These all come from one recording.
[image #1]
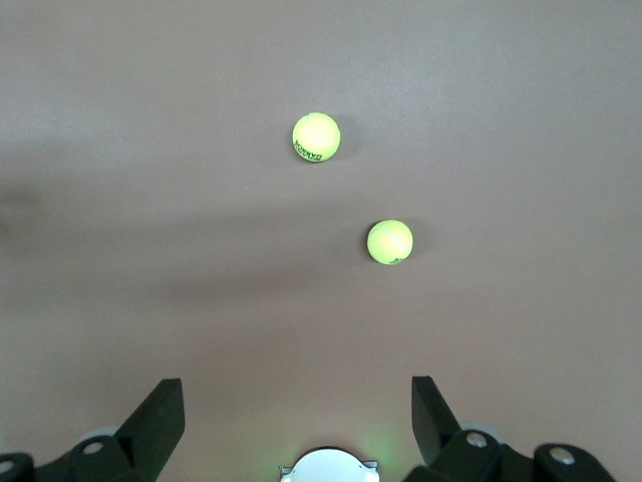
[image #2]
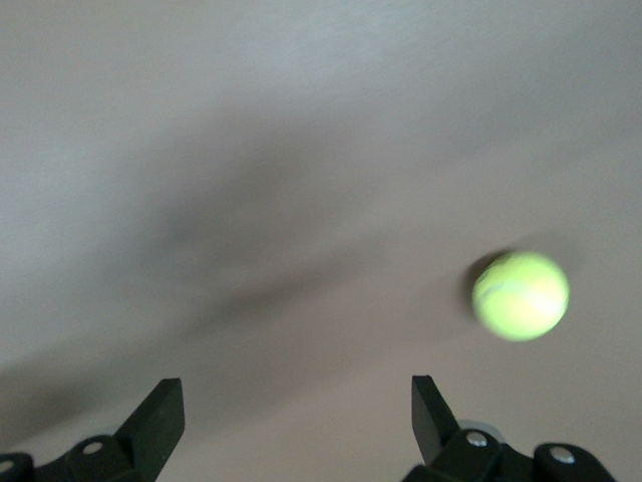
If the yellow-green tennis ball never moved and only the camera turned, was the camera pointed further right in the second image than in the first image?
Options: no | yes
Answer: no
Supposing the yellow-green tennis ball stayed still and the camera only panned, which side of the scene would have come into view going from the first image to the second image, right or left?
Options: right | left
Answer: left
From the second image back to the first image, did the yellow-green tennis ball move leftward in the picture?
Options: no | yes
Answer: yes
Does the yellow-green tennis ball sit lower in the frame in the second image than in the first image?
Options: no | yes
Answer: yes
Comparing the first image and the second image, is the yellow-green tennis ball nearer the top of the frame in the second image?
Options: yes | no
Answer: no
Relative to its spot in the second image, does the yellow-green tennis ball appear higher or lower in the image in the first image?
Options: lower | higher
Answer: higher
